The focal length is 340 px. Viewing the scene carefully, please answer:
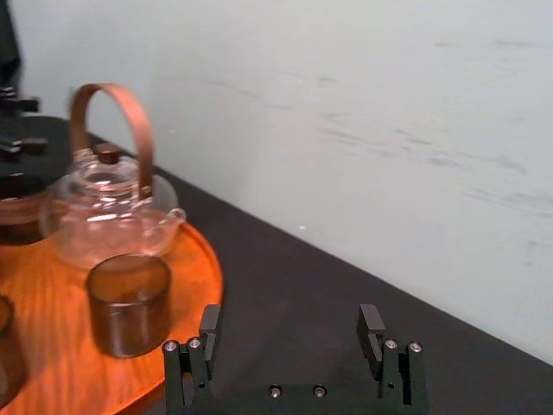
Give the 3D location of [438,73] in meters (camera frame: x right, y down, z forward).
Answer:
(0.165, -0.144, 0.348)

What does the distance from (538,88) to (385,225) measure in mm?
203

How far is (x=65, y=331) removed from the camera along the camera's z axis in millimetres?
289

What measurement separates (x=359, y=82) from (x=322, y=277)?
238 mm

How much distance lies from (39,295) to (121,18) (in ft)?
1.70

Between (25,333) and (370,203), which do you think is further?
(370,203)

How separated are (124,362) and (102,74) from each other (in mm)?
621

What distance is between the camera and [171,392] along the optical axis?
13.6 cm

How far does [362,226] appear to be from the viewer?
445mm

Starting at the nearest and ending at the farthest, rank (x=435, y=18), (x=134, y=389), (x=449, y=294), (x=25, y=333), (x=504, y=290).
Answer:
(x=134, y=389)
(x=25, y=333)
(x=435, y=18)
(x=504, y=290)
(x=449, y=294)

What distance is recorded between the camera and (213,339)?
0.16 metres

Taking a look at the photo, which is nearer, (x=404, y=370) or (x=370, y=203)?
(x=404, y=370)

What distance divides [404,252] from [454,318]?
9.3 centimetres

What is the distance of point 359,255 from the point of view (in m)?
0.46

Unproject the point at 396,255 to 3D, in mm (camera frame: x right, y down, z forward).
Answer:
(149, 54, 429)

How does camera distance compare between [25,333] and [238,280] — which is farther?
[238,280]

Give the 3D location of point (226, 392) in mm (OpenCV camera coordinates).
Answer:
(-41, 142, 268)

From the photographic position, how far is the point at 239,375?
0.28 metres

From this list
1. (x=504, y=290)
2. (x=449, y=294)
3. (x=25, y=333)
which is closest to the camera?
(x=25, y=333)

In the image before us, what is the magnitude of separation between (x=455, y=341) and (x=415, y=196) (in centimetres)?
16.3

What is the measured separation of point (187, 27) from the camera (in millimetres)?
524

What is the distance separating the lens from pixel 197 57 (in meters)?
0.53

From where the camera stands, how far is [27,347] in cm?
27.0
